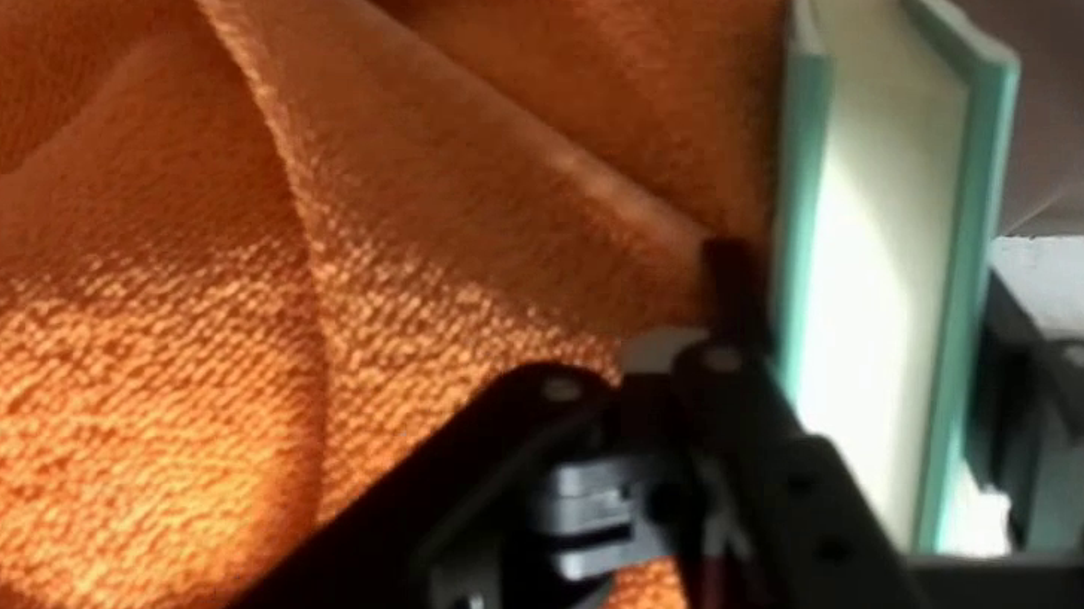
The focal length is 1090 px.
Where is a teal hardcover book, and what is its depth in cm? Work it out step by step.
Pixel: (882, 173)
Opposite edges: (774, 247), (990, 253)
Apparent size = √((990 - 774)² + (253 - 247)²) = 216 px
Physical size ≈ 2.7 cm
Depth = focal length · physical size / apparent size = 1090 · 2.7 / 216 = 13.6 cm
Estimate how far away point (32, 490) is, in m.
0.128
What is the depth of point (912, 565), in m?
0.096
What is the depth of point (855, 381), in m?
0.143
